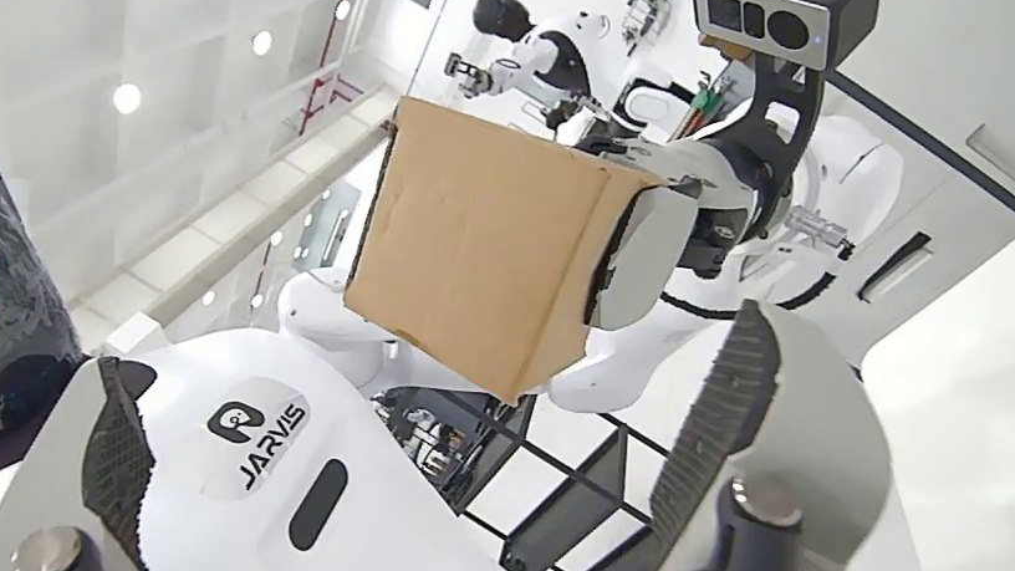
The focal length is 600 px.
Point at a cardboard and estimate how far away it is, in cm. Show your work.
Position in the image: (493, 227)
Opposite edges: (454, 370), (532, 135)
Apparent size = √((532 − 454)² + (370 − 135)²) = 248 px
Actual size ≈ 7.8 cm
Depth = focal length × actual size ÷ apparent size = 600 × 7.8 ÷ 248 = 18.9 cm
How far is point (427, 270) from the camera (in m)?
0.198
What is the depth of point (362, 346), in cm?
61.2
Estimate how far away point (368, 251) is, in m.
0.208
